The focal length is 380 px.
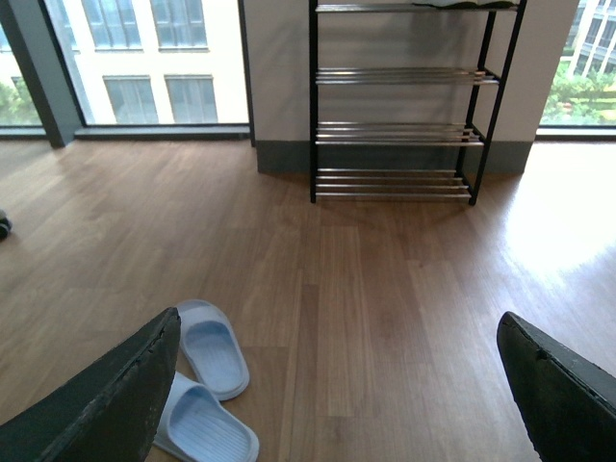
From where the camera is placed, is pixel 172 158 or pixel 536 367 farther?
pixel 172 158

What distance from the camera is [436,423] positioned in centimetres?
61.5

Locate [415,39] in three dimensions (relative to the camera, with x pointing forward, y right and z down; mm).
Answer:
(1134, 319, -584)

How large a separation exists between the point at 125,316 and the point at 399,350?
0.577 m

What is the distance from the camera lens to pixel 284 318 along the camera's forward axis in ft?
2.652

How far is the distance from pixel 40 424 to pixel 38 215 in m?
1.395

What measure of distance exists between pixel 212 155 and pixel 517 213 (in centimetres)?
121.2

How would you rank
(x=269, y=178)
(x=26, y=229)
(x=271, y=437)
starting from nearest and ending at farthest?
(x=271, y=437), (x=26, y=229), (x=269, y=178)

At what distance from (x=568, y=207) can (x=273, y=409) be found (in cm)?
115.9

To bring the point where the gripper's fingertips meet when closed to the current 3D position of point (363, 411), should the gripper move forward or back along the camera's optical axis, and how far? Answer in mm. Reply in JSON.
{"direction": "forward", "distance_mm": 533}

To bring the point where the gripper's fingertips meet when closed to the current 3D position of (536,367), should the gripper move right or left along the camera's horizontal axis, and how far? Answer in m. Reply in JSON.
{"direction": "right", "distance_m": 0.042}

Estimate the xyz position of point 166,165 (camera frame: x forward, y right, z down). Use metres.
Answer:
(1.567, -0.580, -0.290)

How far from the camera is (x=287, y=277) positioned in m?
0.923

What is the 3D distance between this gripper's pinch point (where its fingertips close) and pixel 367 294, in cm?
78.9

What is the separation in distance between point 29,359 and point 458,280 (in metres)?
0.919

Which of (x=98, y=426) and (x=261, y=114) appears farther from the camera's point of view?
(x=261, y=114)

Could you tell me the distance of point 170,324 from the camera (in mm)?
91

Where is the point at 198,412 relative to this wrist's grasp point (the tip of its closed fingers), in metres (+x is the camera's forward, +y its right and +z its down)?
(0.490, -0.178, 0.251)

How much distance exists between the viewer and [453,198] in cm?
130.7

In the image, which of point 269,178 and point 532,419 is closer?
point 532,419

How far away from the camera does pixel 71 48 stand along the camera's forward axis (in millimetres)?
1737

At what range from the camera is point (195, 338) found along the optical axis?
2.373 ft

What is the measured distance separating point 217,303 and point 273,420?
0.305 m

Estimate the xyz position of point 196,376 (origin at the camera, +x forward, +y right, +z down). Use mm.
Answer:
(665, -194, 246)

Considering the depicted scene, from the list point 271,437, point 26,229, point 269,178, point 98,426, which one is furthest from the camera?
point 269,178

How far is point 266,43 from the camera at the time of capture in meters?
1.173

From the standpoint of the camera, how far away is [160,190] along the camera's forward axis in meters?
1.360
